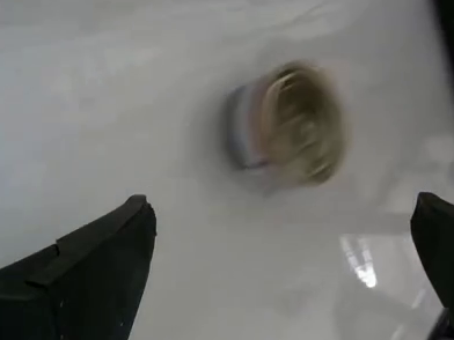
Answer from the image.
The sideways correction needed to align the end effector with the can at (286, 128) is 1.7 centimetres to the right.
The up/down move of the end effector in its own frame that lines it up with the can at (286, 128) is 2.4 centimetres down.
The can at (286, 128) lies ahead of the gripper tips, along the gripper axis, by 16.7 centimetres.
